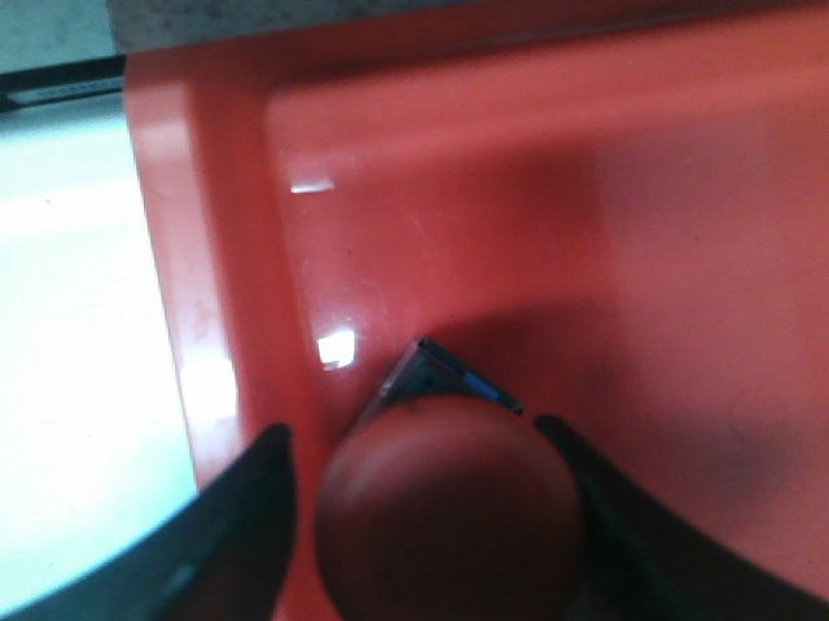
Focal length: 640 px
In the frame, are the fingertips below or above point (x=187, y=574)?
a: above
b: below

a

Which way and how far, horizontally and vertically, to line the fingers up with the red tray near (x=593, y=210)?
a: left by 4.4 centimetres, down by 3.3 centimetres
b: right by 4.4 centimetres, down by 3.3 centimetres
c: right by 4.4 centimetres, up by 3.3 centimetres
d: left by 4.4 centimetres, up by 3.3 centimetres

c

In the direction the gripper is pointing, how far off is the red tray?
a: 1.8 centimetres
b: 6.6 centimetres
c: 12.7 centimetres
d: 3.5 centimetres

b

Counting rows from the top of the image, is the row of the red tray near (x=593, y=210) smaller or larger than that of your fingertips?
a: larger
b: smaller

b

